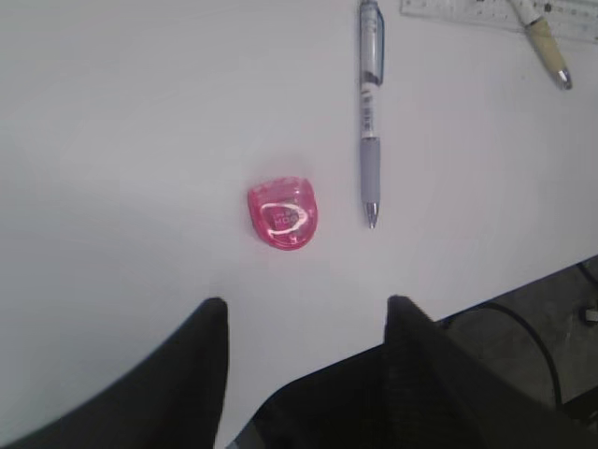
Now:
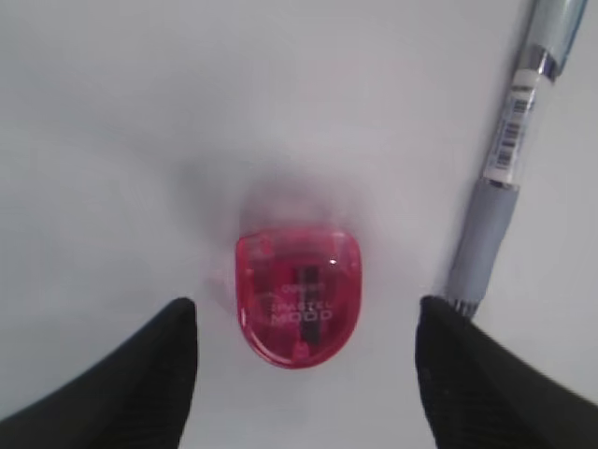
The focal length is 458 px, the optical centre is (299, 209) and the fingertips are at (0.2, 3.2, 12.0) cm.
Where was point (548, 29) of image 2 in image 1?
[369, 63]
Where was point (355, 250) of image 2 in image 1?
[308, 184]
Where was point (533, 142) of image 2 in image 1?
[379, 116]
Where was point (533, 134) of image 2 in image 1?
[378, 111]
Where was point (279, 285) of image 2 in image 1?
[273, 208]
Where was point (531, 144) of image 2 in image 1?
[379, 117]
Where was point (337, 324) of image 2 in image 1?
[308, 223]
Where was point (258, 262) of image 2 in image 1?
[260, 198]
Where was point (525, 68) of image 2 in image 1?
[364, 82]
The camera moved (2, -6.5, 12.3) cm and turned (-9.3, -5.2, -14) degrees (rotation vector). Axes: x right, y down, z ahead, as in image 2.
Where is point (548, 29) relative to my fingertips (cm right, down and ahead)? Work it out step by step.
Match in image 1: (369, 63)
Lens distortion: small
Corrected for the turn = (369, 63) rotated by (9.3, 5.2, 14) degrees = (464, 1)
Parallax in x = 464 - 548 = -84 px
Pixels from centre = 464 - 299 = 165 px
Depth = (focal length * move right - pixels from centre * move ahead) / parallax = (458 * 2 - 165 * 12.3) / (-84) = (916 - 2029.5) / (-84) = -1113.5 / (-84) = 13.3 cm
Right of the camera = (x - centre x) * depth / focal length = (548 - 299) * 13.3 / 458 = 7.2 cm
Down from the camera = (y - centre y) * depth / focal length = (29 - 209) * 13.3 / 458 = -5.2 cm
From the fingertips = (right, down, depth) - fingertips = (7.2, -5.2, 13.3) - (0.2, 3.2, 12.0) = (7.0, -8.4, 1.3) cm
Between the fingers? no
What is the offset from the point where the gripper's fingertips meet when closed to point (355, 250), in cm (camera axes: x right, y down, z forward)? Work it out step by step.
Match in image 1: (308, 184)
Lens distortion: small
Corrected for the turn = (308, 184) rotated by (9.3, 5.2, 14) degrees = (365, 117)
Parallax in y = 117 - 250 = -133 px
Pixels from centre = 117 - 209 = -92 px
Depth = (focal length * move down - pixels from centre * move ahead) / parallax = (458 * (-6.5) - (-92) * 12.3) / (-133) = (-2977 - (-1131.6)) / (-133) = -1845.4 / (-133) = 13.9 cm
Right of the camera = (x - centre x) * depth / focal length = (355 - 299) * 13.9 / 458 = 1.7 cm
Down from the camera = (y - centre y) * depth / focal length = (250 - 209) * 13.9 / 458 = 1.2 cm
From the fingertips = (right, down, depth) - fingertips = (1.7, 1.2, 13.9) - (0.2, 3.2, 12.0) = (1.5, -2.0, 1.9) cm
Between the fingers? no
